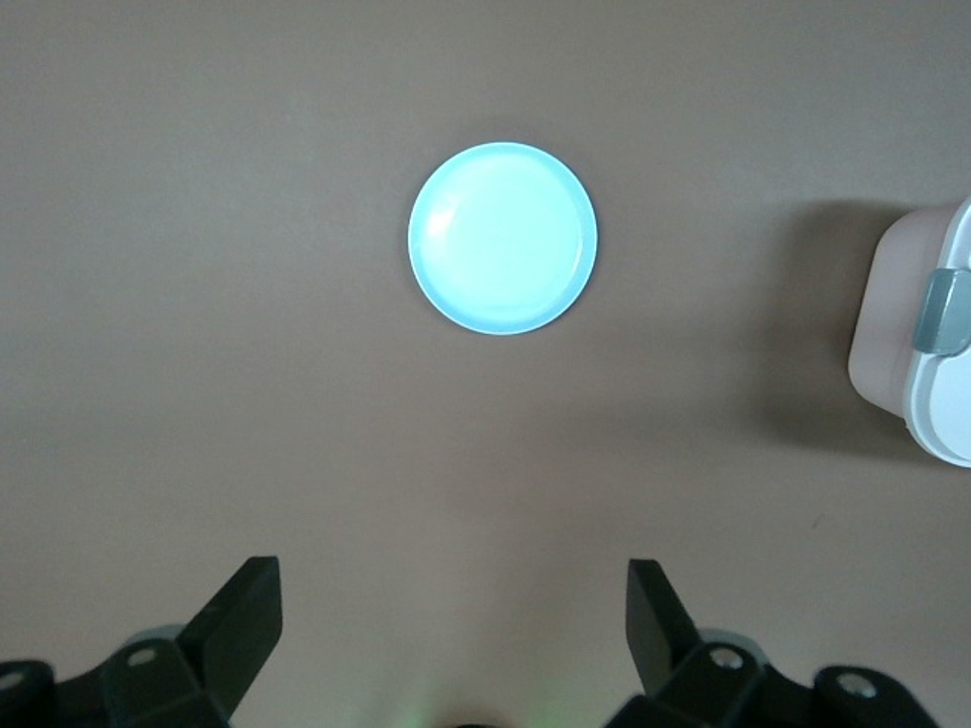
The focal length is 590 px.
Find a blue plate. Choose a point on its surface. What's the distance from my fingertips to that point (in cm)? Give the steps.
Where the fingertips would meet: pixel (453, 592), depth ~ 16.4 cm
Blue plate: pixel (504, 223), depth ~ 58.1 cm
Forward = object depth - fingertip depth = 58.1 - 16.4 = 41.7 cm
Right of the fingertips ~ 2.4 cm
Down from the fingertips ~ -20.7 cm
Total distance = sqrt(forward**2 + right**2 + down**2) = sqrt(41.7**2 + 2.4**2 + (-20.7)**2) = 46.6 cm
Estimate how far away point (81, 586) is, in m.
0.673
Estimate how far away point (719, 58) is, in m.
0.557
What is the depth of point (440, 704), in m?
0.691
